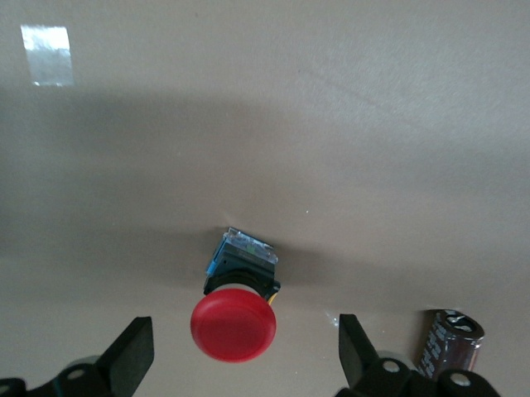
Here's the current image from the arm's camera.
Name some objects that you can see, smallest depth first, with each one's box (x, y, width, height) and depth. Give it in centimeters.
clear tape piece: [21, 25, 53, 61]; 17.5 cm
dark cylindrical capacitor: [417, 310, 67, 70]; 21.3 cm

